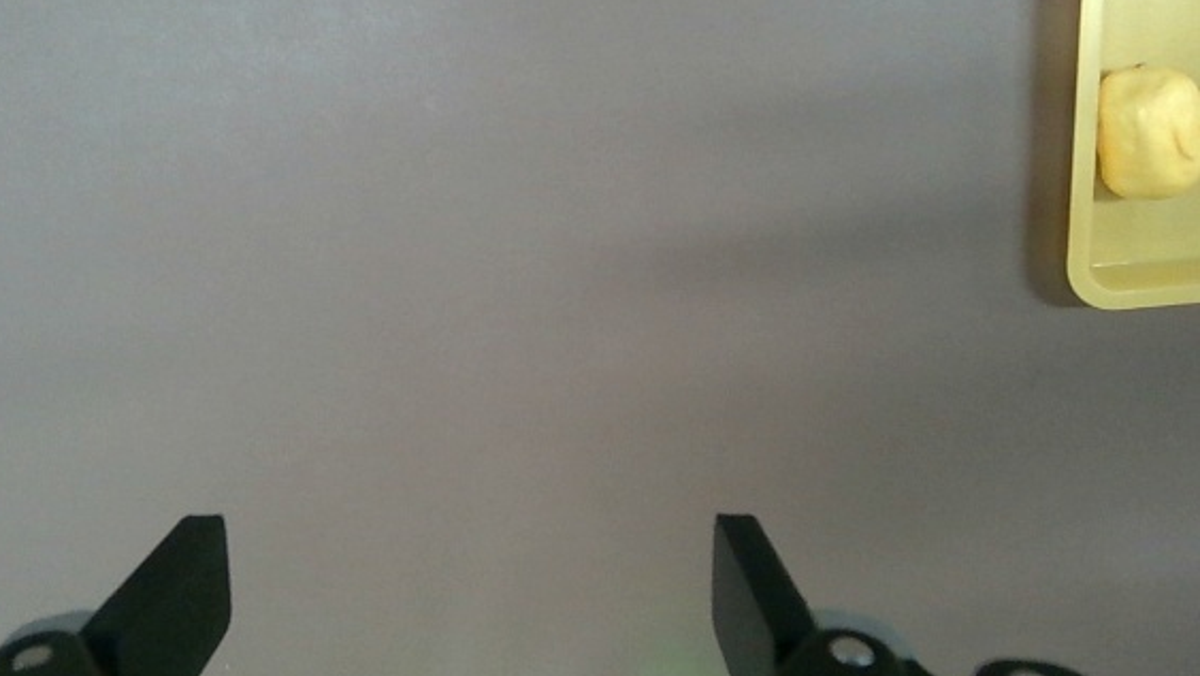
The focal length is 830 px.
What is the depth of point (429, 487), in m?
0.638
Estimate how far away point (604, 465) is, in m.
0.626
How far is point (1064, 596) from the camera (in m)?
0.626
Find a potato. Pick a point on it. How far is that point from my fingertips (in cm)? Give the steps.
Where the fingertips would meet: pixel (472, 569), depth ~ 16.4 cm
Potato: pixel (1147, 133), depth ~ 52.2 cm
Forward = object depth - fingertip depth = 52.2 - 16.4 = 35.8 cm
Right of the fingertips ~ 40.8 cm
Down from the fingertips ~ -14.1 cm
Total distance = sqrt(forward**2 + right**2 + down**2) = sqrt(35.8**2 + 40.8**2 + (-14.1)**2) = 56.1 cm
